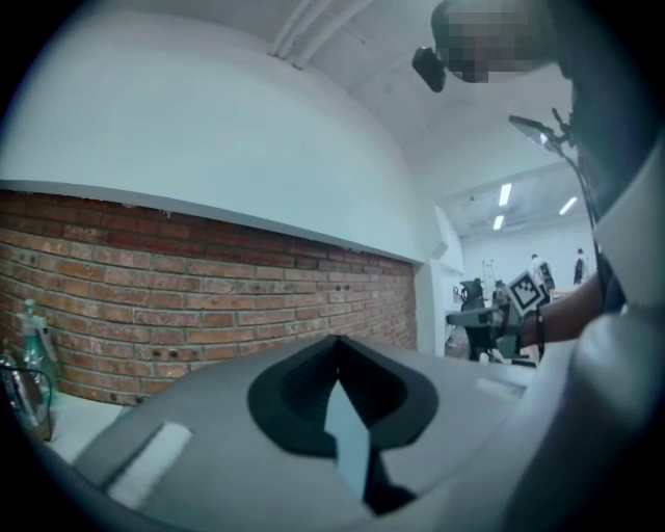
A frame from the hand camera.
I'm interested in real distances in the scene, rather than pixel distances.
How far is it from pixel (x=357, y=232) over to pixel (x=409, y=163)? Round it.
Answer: ~176 centimeters
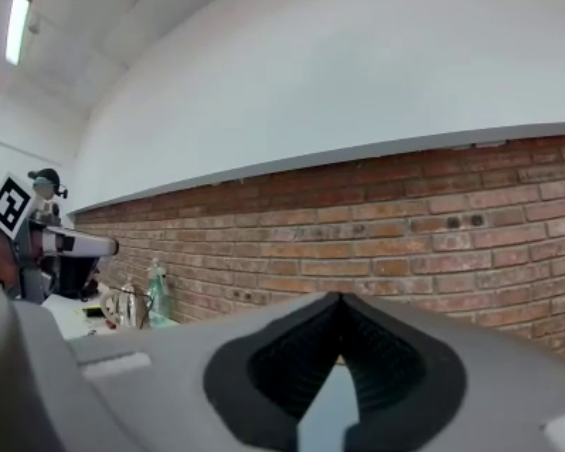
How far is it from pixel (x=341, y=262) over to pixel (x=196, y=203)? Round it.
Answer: ~76 centimeters
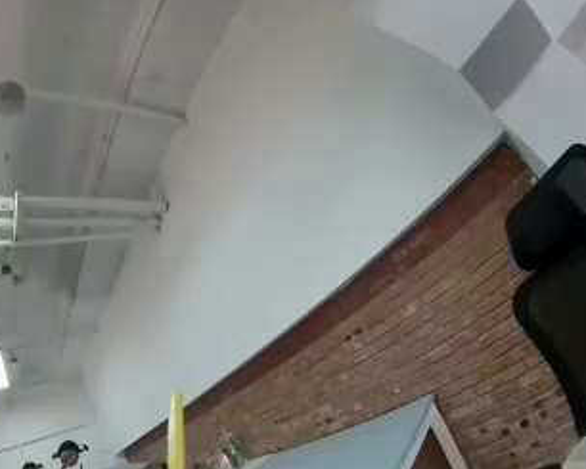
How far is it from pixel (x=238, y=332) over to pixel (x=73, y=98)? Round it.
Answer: ~179 centimeters
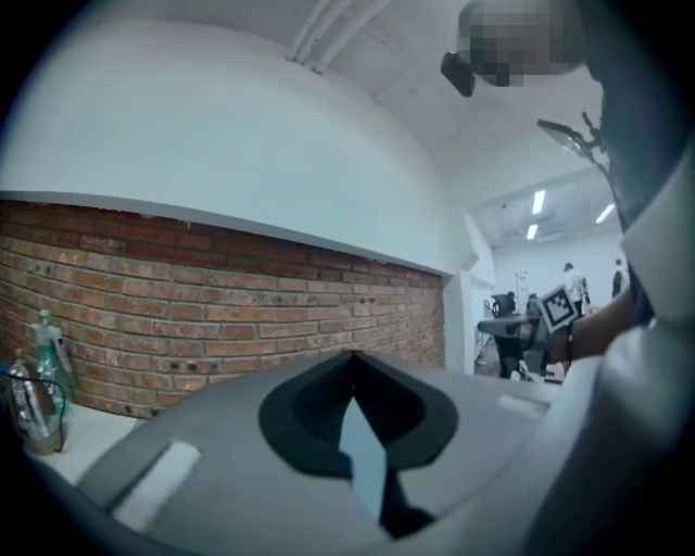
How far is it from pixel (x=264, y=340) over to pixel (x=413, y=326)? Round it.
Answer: ~96 centimeters
